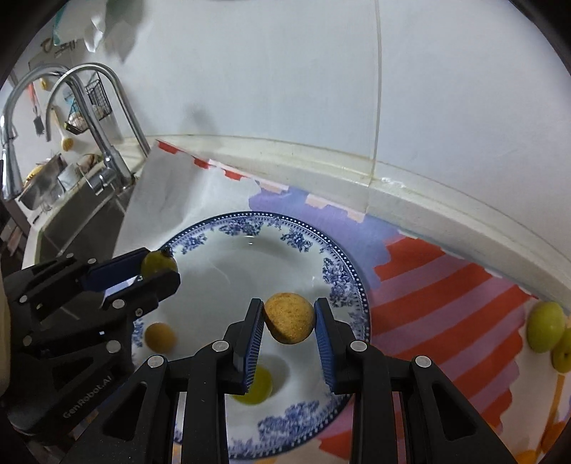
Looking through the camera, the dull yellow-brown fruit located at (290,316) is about 10.7 centimetres away.
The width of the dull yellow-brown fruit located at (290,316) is 2.6 centimetres.
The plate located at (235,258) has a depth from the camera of 19.7 centimetres.
